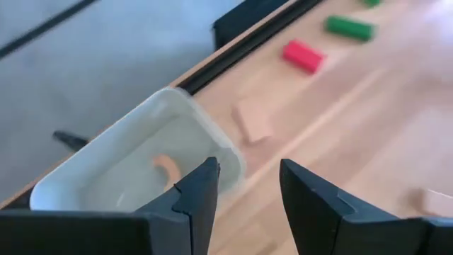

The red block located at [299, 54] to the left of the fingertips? nope
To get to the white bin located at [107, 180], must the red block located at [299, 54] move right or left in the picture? left
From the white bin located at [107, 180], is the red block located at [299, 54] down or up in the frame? up
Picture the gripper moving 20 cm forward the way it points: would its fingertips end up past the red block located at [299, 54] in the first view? nope
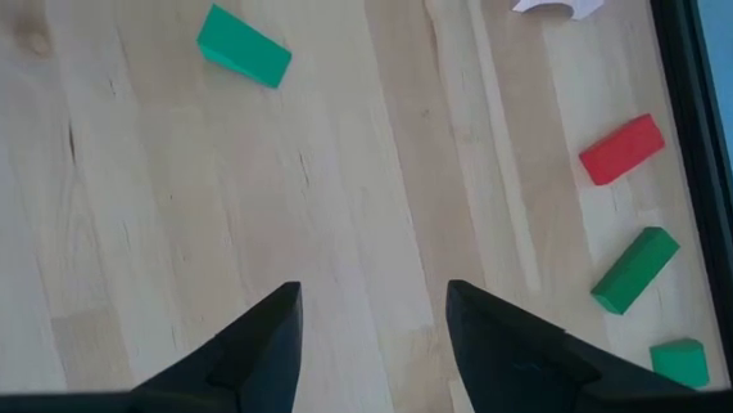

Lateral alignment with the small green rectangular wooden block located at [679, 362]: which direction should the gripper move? right
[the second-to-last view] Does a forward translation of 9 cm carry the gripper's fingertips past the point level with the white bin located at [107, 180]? nope
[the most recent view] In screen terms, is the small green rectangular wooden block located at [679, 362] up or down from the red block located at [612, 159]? down
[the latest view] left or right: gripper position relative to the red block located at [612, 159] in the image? left
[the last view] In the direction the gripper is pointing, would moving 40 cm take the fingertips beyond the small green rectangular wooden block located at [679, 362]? yep
